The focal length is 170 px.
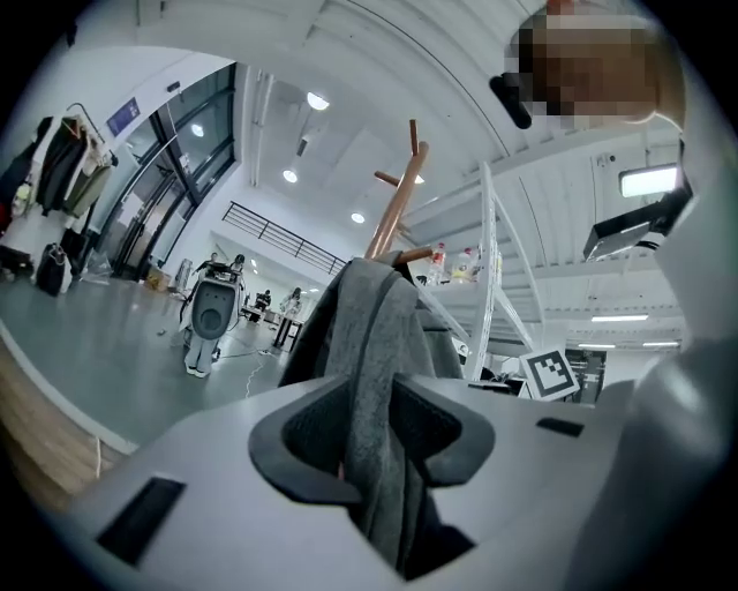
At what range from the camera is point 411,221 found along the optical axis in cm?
96.6
